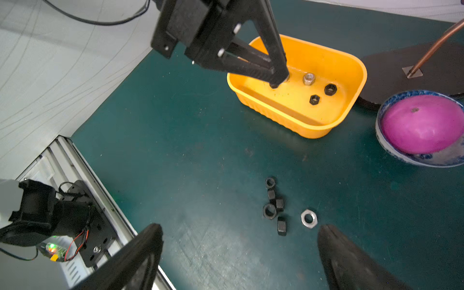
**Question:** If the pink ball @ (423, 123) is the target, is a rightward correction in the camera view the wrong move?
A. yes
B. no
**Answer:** B

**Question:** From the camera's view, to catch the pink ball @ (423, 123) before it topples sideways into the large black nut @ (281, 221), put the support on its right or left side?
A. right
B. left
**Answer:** B

